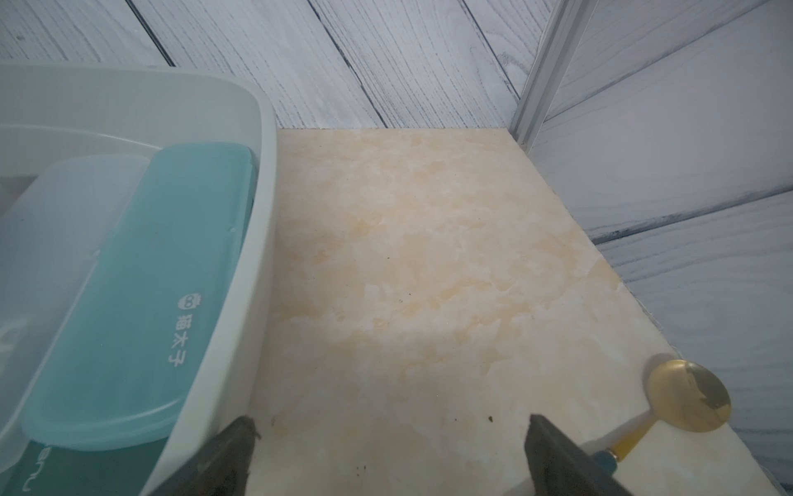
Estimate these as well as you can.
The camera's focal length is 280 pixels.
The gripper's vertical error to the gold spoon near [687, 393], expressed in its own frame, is 6 cm down.
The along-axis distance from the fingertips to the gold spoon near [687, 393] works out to 6 cm.
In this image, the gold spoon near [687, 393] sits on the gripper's right.
